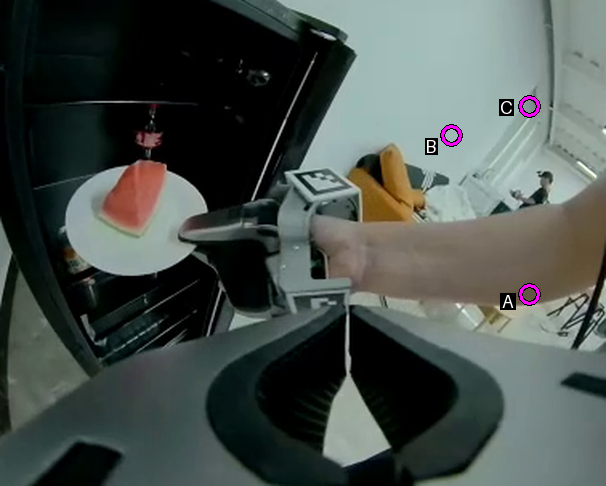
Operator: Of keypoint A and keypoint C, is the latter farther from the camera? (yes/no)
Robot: yes
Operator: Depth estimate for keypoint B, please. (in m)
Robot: 1.72m
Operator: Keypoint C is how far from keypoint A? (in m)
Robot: 3.86m
